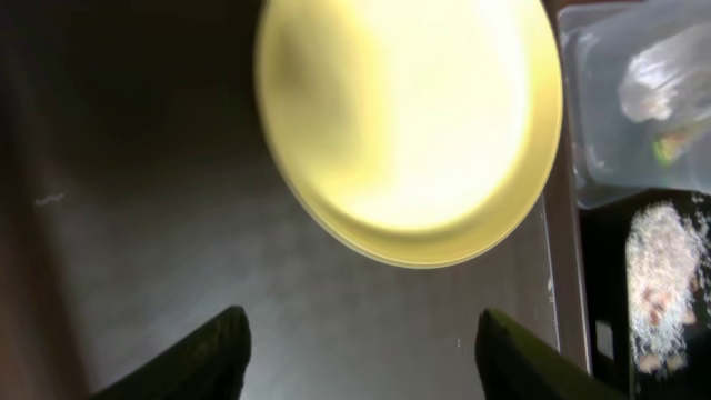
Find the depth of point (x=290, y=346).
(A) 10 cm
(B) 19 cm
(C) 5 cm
B
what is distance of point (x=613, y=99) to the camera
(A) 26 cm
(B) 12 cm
A
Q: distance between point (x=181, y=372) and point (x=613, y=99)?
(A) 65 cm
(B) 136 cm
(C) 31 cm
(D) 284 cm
C
